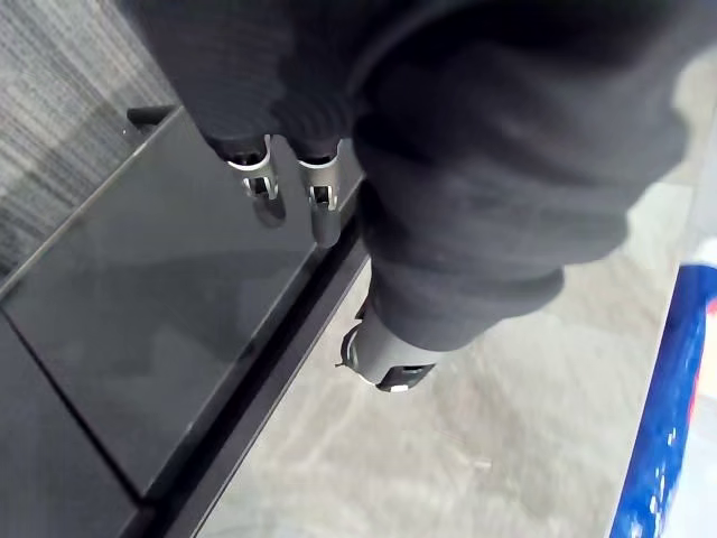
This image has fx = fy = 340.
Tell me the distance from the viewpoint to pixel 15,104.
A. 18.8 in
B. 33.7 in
A
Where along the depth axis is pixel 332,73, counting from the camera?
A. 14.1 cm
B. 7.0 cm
B
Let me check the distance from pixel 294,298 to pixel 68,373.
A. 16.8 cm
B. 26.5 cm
A
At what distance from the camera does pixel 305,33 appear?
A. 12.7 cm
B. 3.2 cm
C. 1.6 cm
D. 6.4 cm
D
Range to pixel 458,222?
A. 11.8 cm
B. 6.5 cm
B
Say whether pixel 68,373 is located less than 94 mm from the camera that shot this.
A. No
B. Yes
A
